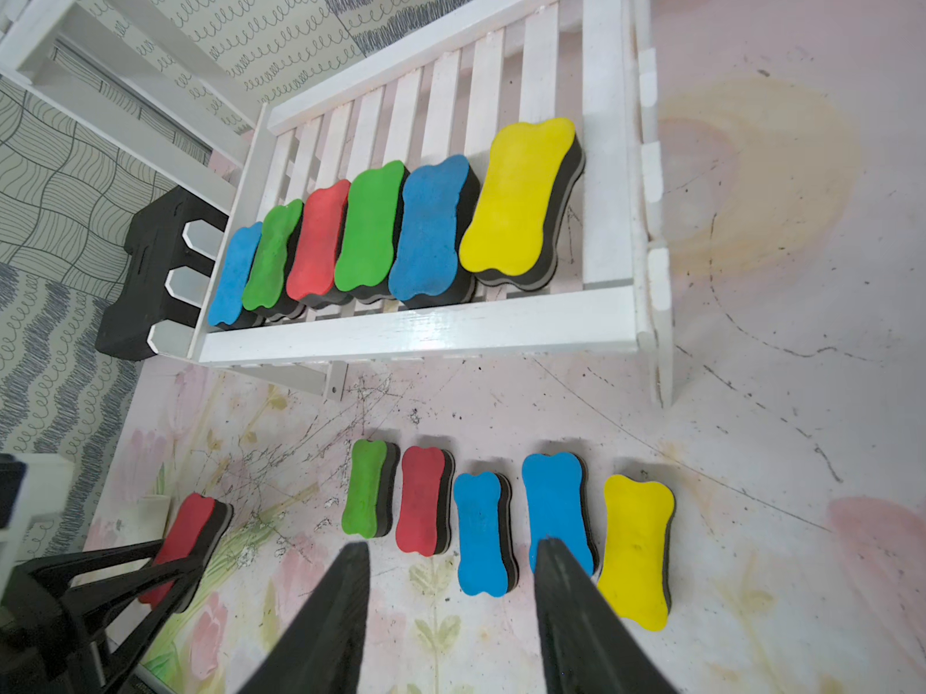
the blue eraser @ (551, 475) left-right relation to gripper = right
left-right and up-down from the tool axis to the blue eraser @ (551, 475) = right 0.066 m, down 0.099 m
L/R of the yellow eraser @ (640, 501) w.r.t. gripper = right
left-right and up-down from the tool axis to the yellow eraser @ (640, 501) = right 0.110 m, down 0.090 m
